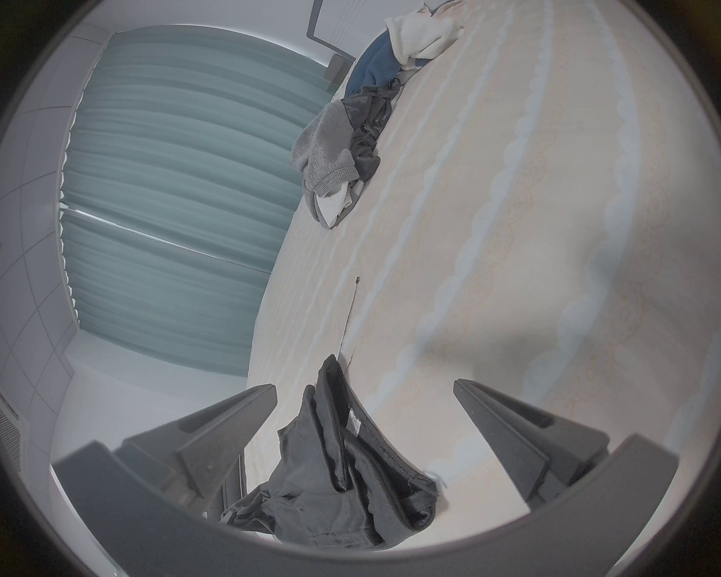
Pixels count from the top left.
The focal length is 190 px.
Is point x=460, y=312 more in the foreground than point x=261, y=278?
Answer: yes
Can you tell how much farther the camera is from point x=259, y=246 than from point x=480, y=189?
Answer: 137.0 cm
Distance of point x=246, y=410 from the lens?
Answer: 6.4 cm
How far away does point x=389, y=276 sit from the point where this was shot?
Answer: 18.3 cm
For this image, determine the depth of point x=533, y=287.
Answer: 7.9 cm
